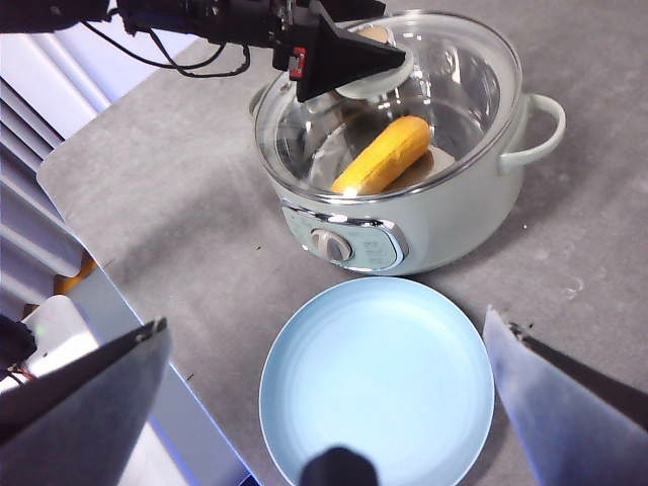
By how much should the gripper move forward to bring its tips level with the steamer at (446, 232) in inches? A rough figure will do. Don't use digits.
Ten inches
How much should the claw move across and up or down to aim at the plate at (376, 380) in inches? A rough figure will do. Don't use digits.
Right by two inches, then down by seven inches
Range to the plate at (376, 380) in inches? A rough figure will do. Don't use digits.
Sixteen inches
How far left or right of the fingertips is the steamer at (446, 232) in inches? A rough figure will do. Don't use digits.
Right by four inches
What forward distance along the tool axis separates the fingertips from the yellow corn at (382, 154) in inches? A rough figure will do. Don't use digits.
Thirteen inches
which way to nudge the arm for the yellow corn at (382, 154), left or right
Right
